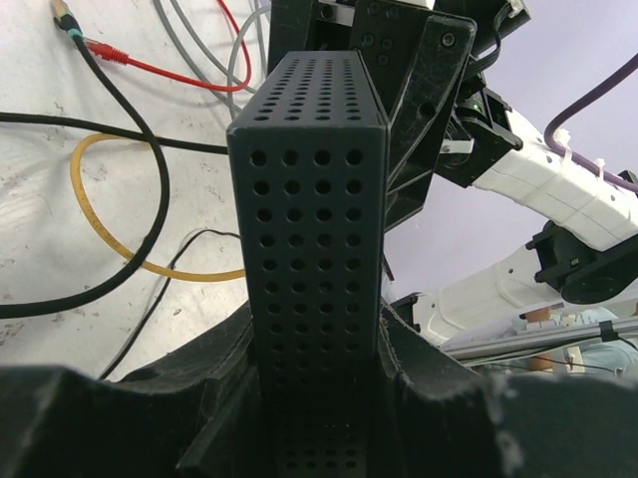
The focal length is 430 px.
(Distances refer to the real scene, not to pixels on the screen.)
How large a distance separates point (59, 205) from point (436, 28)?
306 millimetres

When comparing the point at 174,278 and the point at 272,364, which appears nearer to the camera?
the point at 272,364

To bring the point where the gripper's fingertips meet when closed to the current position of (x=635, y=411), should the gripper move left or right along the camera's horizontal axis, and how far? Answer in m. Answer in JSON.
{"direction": "right", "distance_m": 0.022}

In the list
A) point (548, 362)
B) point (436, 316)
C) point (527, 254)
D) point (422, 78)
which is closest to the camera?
point (422, 78)

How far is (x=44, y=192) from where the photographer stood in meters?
0.338

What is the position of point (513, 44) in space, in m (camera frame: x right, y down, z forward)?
(0.327, -0.327, 0.708)

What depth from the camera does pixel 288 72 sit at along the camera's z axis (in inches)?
4.18

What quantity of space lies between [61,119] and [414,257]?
72.4cm

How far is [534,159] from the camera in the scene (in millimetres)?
343

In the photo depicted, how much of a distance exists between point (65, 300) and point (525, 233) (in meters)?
0.776

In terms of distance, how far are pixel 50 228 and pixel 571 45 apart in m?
0.770

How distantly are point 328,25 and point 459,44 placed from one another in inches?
2.85

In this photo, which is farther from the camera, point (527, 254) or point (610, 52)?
point (610, 52)

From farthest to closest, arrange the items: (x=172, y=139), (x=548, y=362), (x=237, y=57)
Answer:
(x=548, y=362)
(x=237, y=57)
(x=172, y=139)

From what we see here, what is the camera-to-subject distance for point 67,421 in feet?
0.108

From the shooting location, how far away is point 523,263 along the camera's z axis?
51.2 cm

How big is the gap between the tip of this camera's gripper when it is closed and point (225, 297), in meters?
0.356

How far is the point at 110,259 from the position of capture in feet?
1.219

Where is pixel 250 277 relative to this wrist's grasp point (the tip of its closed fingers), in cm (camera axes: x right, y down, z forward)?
(-1.4, -1.1, -6.7)

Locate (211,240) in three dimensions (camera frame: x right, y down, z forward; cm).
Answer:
(-12.0, 0.2, 49.1)

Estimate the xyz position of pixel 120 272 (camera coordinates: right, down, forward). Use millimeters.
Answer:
(-167, 28, 368)

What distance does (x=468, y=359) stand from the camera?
0.943 metres

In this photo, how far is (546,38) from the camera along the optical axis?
689mm

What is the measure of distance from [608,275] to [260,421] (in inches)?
19.15

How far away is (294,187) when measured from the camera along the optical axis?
7.3 centimetres

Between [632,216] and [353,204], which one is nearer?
[353,204]

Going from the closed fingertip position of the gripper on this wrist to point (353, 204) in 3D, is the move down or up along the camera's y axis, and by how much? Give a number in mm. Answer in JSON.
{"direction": "up", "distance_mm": 25}
